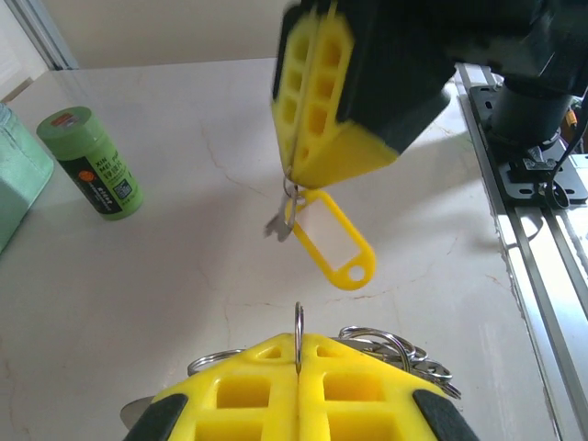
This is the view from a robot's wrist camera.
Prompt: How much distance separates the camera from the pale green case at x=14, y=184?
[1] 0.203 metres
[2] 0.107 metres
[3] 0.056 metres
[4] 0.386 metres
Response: 4

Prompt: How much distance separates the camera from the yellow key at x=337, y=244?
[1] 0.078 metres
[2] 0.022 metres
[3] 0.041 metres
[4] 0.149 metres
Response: 4

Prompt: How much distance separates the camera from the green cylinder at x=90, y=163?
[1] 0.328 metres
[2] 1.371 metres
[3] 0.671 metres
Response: 1

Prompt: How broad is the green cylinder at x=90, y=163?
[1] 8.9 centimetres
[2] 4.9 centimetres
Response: 2

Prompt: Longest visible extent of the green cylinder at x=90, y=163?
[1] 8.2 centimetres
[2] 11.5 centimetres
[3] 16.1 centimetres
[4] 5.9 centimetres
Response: 2

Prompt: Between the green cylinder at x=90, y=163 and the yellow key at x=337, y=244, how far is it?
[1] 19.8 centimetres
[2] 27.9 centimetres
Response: 2

